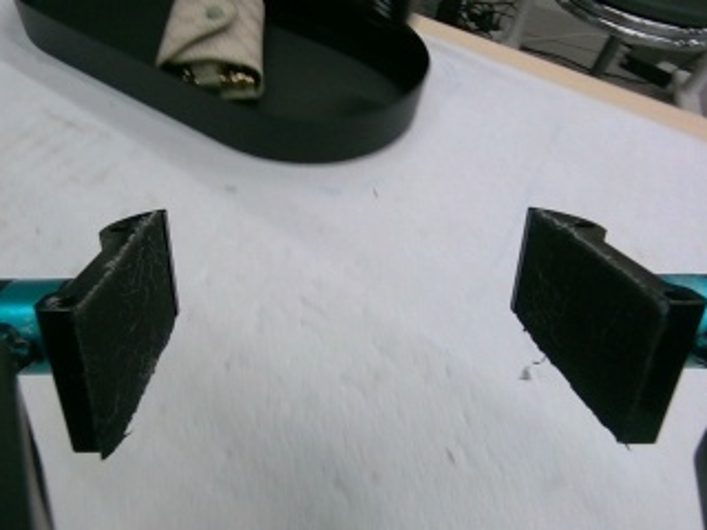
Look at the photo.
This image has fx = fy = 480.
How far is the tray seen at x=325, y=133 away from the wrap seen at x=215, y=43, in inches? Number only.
3.8
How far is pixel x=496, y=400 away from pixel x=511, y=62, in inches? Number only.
11.8
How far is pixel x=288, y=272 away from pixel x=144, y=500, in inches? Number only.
4.1
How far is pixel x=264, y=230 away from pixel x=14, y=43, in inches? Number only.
9.2
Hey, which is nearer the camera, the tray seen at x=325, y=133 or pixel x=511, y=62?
tray seen at x=325, y=133
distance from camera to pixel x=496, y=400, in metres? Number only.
0.190
